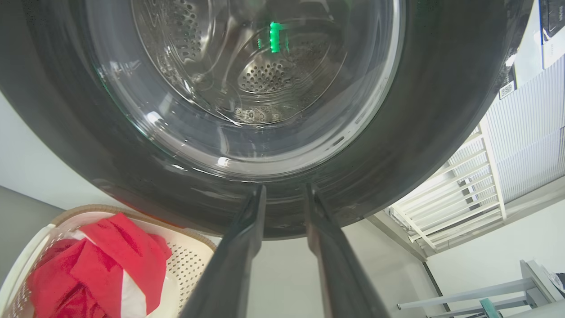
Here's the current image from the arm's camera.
1. Estimate the camera's range to the point at (x=452, y=265). Reply in plain English.
Maybe 1.933 meters.
2. distance camera the point at (x=143, y=250)
Reply in plain English.
About 0.360 meters from the camera.
3. depth from camera for the point at (x=167, y=254)
Reply in plain English.
The depth is 0.412 meters.
